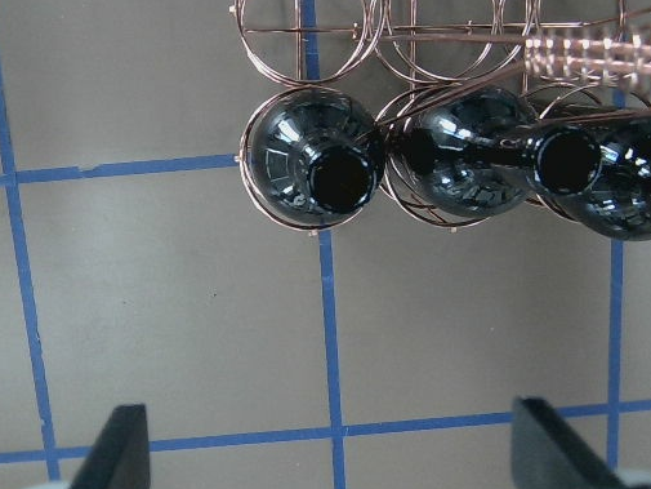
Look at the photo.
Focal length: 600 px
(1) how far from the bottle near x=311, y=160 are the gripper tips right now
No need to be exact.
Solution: approx 93 millimeters
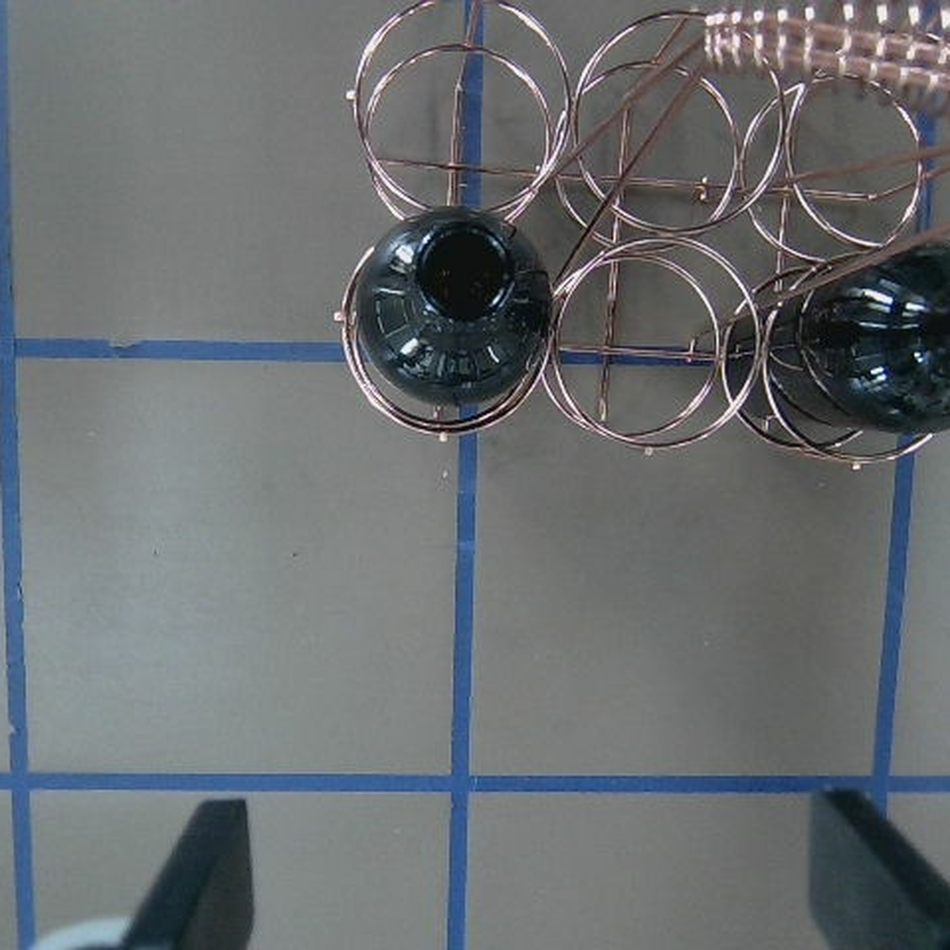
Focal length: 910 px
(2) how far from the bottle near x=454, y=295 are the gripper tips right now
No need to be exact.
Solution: approx 127 millimeters
